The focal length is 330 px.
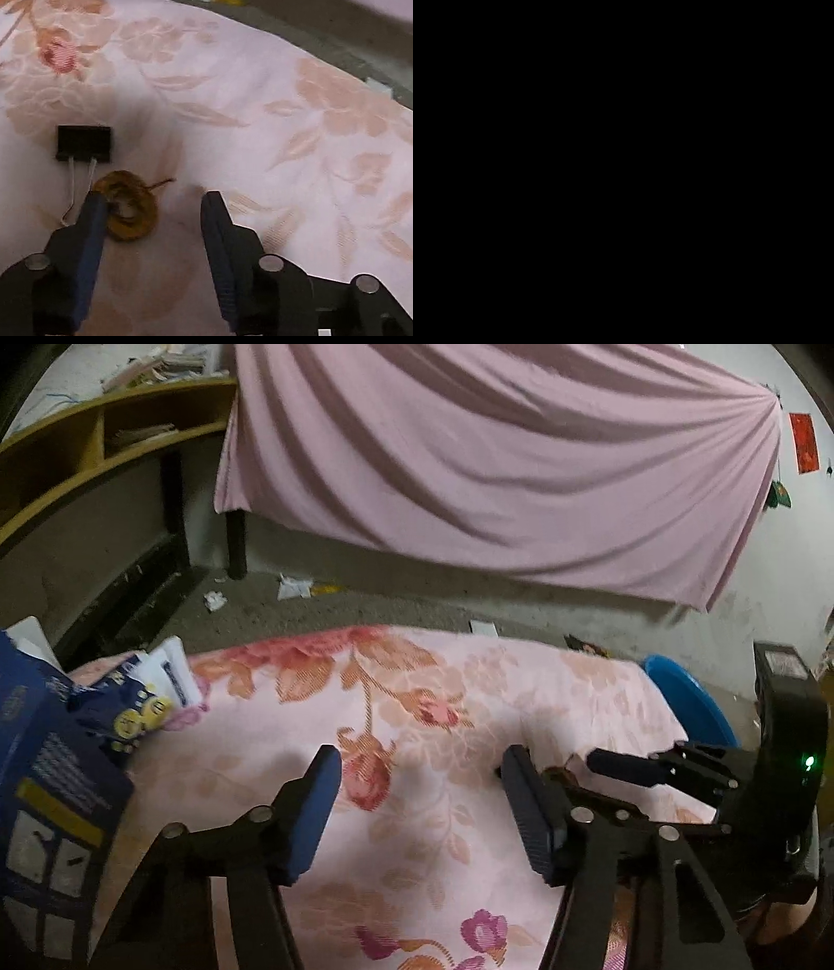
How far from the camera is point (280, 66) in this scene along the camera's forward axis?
0.528ft

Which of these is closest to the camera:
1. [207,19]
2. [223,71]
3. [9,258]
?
[9,258]

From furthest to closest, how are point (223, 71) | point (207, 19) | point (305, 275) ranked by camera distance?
point (207, 19)
point (223, 71)
point (305, 275)

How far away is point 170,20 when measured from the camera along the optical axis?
0.563ft

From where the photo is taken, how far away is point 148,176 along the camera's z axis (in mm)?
136

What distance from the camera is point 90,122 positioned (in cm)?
14.2

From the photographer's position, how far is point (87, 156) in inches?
5.19

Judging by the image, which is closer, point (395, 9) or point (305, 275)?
point (305, 275)

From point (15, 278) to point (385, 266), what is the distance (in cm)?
13.3

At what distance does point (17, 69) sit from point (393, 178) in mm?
197

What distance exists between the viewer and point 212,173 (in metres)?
0.138

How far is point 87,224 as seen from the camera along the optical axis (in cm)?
9.4

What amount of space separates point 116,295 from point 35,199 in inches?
1.94

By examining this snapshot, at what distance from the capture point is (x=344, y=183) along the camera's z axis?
0.450ft

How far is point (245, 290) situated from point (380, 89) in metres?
0.969

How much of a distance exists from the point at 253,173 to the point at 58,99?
0.097 m

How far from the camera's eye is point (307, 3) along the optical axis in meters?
0.875

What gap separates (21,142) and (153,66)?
7.3cm

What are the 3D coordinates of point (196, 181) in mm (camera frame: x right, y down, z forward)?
(-4, 6, 137)

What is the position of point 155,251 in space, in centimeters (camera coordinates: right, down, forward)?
(-1.8, 3.2, 12.2)

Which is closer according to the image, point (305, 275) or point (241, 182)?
point (305, 275)

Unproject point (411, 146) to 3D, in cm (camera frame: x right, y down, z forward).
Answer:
(10.6, -0.6, 14.5)
